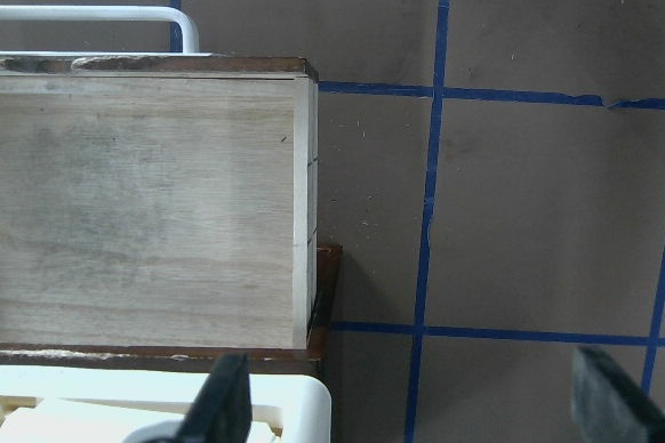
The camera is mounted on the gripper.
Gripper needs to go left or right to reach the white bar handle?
left
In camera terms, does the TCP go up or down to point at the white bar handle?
up
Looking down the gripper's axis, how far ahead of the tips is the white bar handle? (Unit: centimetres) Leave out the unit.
19.7
